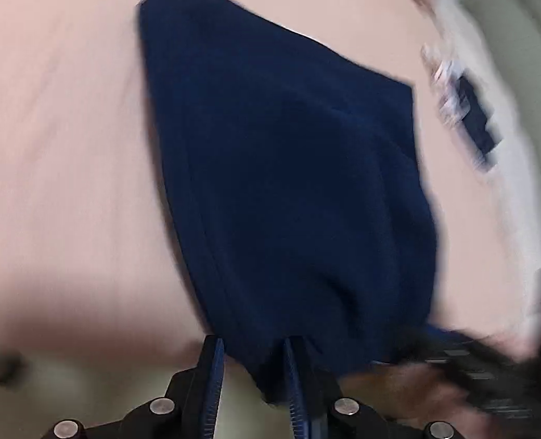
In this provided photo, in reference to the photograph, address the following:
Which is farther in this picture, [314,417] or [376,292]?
[376,292]

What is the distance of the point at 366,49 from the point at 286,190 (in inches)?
10.28

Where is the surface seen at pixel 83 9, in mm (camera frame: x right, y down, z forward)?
(-101, -124, 130)

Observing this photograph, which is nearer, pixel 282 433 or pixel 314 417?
pixel 314 417

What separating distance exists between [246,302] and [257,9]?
22.3 centimetres

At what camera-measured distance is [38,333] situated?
0.309 feet

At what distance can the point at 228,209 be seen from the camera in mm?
144

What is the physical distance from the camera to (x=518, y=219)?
0.59m

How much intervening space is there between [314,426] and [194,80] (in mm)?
160

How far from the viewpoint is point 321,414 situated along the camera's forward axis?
0.07 metres

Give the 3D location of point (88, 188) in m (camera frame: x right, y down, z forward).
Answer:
(-0.075, -0.015, 0.118)

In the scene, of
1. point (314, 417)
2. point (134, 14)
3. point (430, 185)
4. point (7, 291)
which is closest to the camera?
point (314, 417)

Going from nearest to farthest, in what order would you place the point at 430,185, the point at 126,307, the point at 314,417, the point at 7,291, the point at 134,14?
1. the point at 314,417
2. the point at 7,291
3. the point at 126,307
4. the point at 134,14
5. the point at 430,185

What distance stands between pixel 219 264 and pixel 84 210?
62 mm

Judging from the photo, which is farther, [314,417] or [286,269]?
[286,269]

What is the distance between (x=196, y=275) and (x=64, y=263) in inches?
2.20

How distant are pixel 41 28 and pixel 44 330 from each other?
0.15 metres

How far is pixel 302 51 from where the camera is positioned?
215mm

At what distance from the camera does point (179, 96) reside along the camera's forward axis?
0.15m

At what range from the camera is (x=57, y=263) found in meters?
0.10

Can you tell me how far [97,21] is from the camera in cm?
13.4

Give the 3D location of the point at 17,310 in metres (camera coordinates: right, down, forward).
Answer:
(-0.096, 0.032, 0.090)

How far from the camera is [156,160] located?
5.53 inches
